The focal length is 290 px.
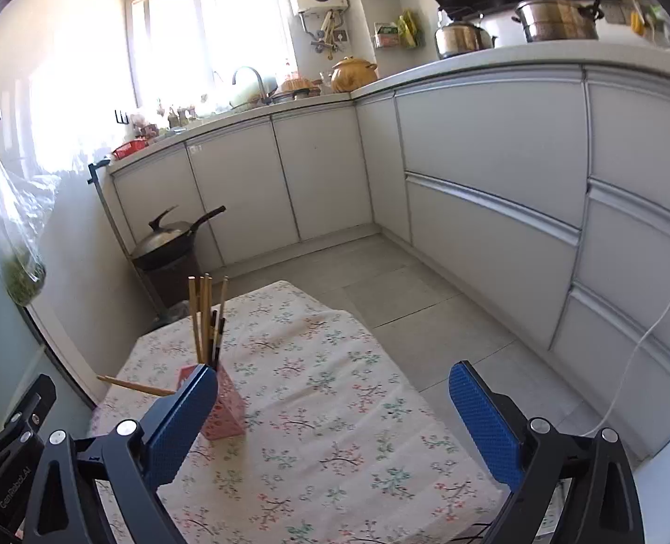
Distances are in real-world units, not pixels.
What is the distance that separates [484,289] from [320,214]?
88.5cm

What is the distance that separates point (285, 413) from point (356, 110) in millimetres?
1302

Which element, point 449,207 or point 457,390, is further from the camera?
point 449,207

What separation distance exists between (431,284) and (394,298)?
166mm

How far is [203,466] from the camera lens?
1.040ft

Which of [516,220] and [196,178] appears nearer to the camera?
[516,220]

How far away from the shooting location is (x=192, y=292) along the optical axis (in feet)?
1.088

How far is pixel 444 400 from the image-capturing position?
62.8cm

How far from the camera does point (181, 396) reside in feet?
0.265

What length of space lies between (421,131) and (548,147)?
484mm

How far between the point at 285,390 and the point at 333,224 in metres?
1.126

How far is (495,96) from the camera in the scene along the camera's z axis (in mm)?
492

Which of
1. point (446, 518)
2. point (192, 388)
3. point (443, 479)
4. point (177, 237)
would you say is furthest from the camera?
point (177, 237)

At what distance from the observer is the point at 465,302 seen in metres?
0.942

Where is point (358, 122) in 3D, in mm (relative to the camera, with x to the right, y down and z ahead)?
(112, -724, 1260)

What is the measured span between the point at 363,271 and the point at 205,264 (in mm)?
778

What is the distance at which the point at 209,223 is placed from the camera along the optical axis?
1.257 metres

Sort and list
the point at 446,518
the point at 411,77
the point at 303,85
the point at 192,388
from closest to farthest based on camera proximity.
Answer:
the point at 192,388
the point at 446,518
the point at 411,77
the point at 303,85

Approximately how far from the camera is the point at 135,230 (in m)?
1.130

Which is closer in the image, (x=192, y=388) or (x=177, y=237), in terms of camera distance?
(x=192, y=388)

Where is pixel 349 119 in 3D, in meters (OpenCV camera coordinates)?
(0.071, -0.733, 1.244)

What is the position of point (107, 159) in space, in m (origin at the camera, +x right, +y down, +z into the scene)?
(-0.836, -0.431, 0.758)

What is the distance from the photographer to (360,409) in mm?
379
